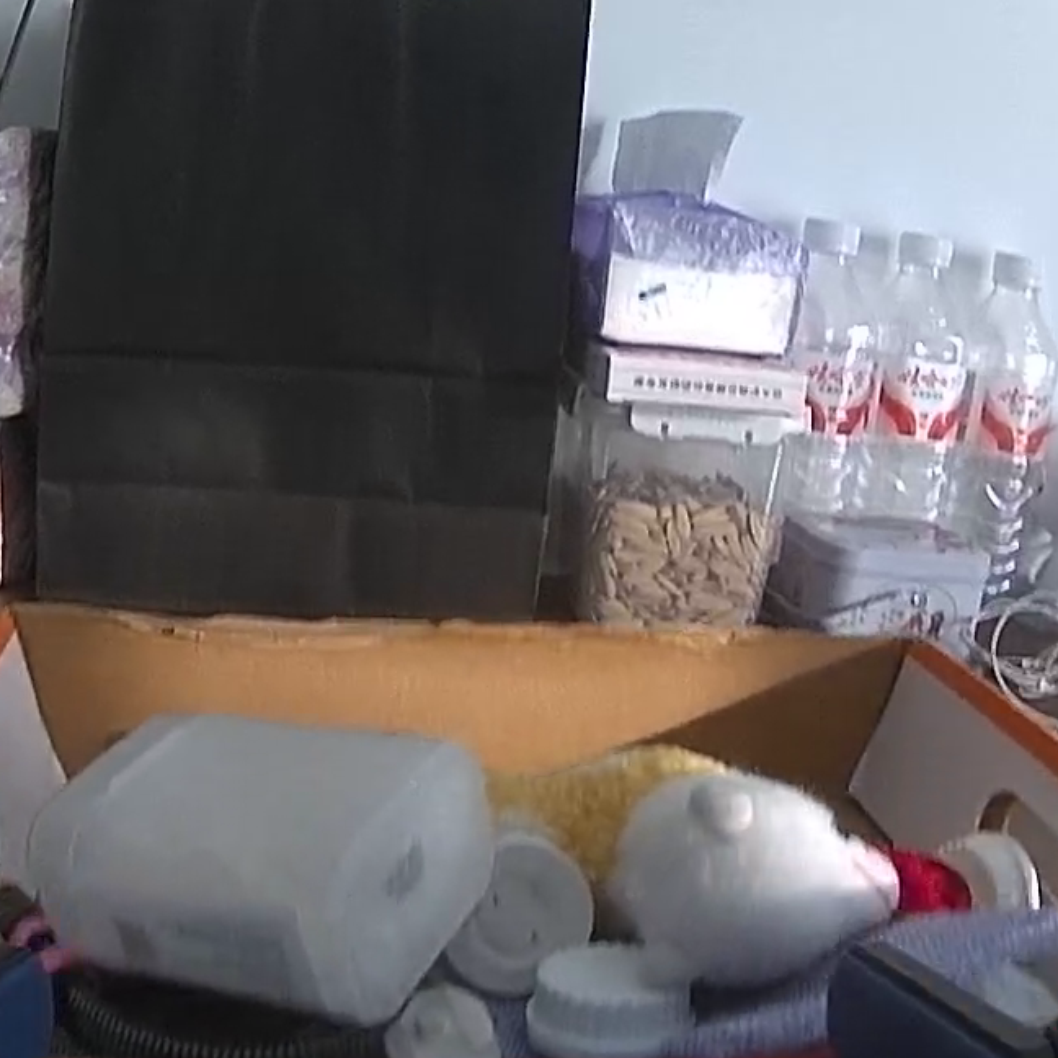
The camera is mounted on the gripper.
Question: Please, the length of the translucent plastic container at (281, 864) in mm? Number only.
Answer: 97

Question: camera to the translucent plastic container at (281, 864) distance pls
Answer in mm. Number only.
Answer: 236

